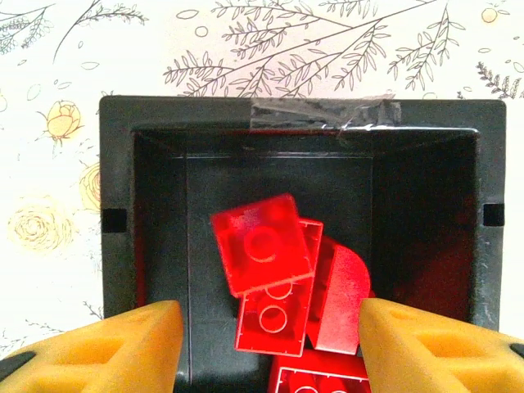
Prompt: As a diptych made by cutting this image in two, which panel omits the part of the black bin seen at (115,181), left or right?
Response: Right

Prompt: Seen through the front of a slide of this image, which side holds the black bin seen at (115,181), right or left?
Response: Left

